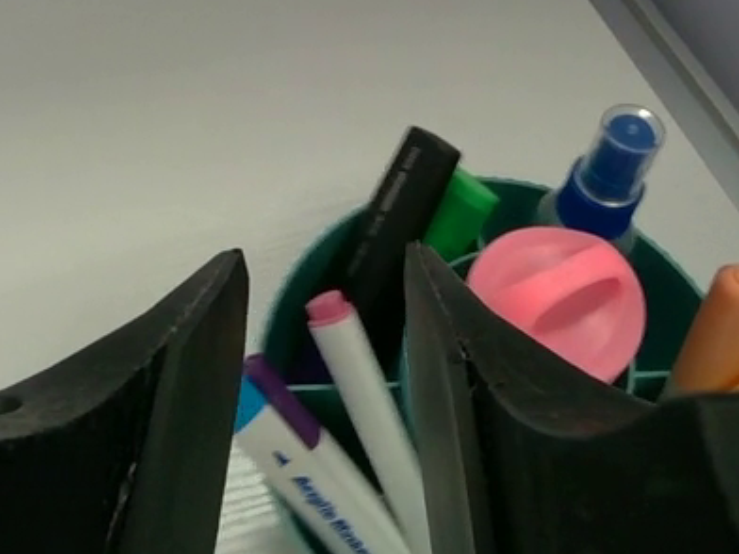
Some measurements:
For the purple-capped marker @ (x=295, y=417) versus the blue-capped bottle, the item nearer the tool tip is the purple-capped marker.
The distance from the fingertips to the green highlighter @ (x=460, y=217) is 4.1 in.
The fingertips would draw level with the metal rail after a forward move of 10.1 in.
For alignment with the round teal holder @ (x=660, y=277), the direction of travel is right.
The lateral offset of the black marker @ (x=404, y=206) from the gripper fingertips is 0.9 in to the right.
Between the pink-capped white marker @ (x=366, y=419) and the orange highlighter @ (x=734, y=325), the end effector is closest to the pink-capped white marker.
To be in line with the metal rail, the fingertips should slide 8.4 in to the right.
The axial distance from the jaws to the black marker @ (x=404, y=206) is 2.6 in.
